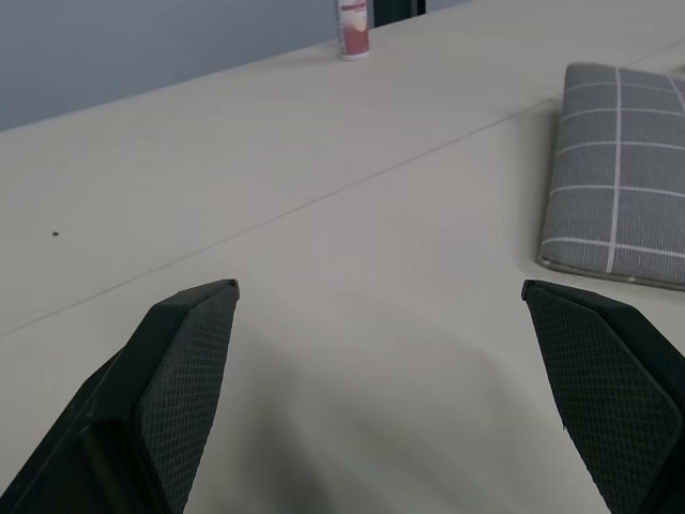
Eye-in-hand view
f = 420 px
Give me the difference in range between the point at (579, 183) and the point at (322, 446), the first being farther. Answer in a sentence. The depth gap between the point at (322, 446) and the farther point at (579, 183) is 8.1 centimetres.
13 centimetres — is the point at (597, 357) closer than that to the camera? Yes.
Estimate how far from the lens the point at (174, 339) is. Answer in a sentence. In this image, the depth of the point at (174, 339) is roughly 6.6 centimetres.
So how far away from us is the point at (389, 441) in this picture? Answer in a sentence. The image puts the point at (389, 441) at a depth of 14.1 centimetres.
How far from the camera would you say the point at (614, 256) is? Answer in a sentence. The distance from the camera to the point at (614, 256) is 18.7 centimetres.
